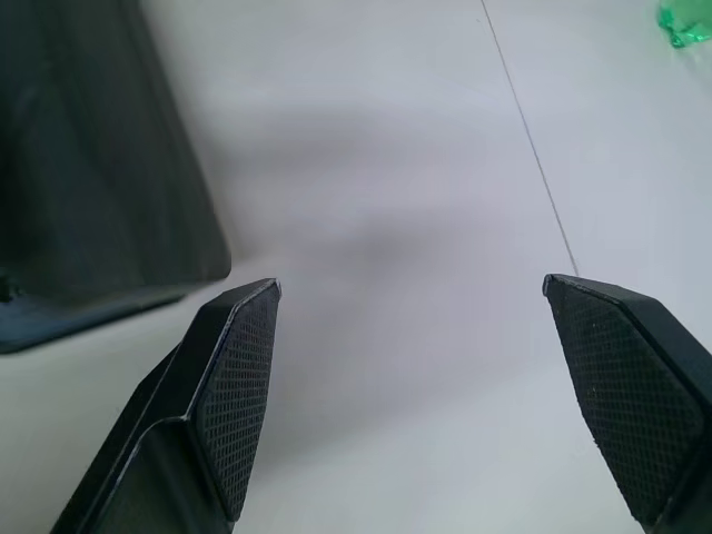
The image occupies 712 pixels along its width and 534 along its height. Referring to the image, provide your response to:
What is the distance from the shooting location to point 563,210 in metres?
0.32

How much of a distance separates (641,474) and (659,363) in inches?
0.72

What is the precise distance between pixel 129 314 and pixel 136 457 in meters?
0.13

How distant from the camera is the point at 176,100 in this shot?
20.4cm

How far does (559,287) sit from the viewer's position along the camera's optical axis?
96mm

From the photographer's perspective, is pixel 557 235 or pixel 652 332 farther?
pixel 557 235

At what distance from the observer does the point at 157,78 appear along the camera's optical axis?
202 millimetres

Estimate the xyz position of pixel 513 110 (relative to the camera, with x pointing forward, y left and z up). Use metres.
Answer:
(0.323, -0.121, 0.116)

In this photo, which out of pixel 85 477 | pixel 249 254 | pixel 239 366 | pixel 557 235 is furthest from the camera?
pixel 557 235

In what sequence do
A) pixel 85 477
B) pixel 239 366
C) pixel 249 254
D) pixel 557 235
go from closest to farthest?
pixel 85 477, pixel 239 366, pixel 249 254, pixel 557 235

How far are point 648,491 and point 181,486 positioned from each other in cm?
6.9

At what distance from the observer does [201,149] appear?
20.2 centimetres

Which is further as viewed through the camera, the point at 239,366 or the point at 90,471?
the point at 239,366

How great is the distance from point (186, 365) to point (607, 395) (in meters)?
0.07

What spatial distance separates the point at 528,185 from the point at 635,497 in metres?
0.27

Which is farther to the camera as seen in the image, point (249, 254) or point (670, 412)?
point (249, 254)

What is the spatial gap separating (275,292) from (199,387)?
42mm

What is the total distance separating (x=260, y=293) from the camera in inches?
3.47

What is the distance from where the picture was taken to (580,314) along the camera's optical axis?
86 mm

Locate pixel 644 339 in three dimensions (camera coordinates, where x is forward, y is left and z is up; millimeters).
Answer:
(67, -46, -11)

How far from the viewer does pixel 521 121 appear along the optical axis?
0.32m

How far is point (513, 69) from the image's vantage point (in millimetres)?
335

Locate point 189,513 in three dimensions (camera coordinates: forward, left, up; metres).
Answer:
(0.062, 0.023, -0.035)
